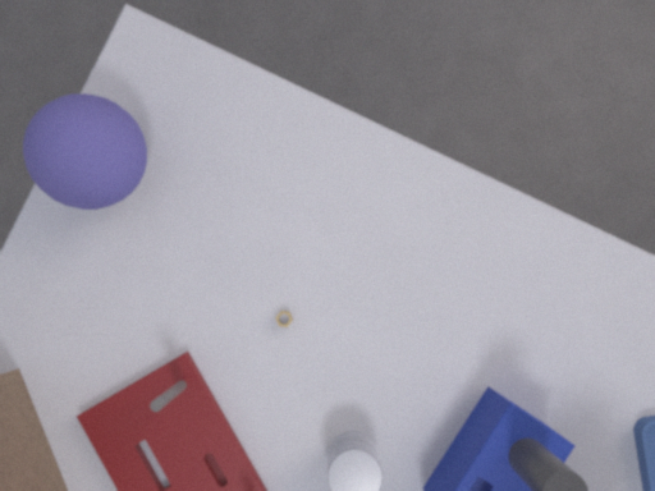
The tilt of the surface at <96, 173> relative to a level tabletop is 43 deg.
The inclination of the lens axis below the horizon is 88 deg.
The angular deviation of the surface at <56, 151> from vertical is 79 deg.
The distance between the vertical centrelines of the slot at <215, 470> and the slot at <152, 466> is 39 mm.
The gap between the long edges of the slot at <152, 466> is 8 mm.
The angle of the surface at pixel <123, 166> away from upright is 27 deg.
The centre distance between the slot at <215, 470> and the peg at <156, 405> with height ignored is 56 mm.
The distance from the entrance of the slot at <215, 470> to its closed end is 6 mm.
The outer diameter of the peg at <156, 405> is 6 mm.
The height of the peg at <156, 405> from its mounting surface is 52 mm.
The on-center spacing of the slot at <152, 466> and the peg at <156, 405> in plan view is 52 mm.
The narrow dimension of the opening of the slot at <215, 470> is 7 mm.
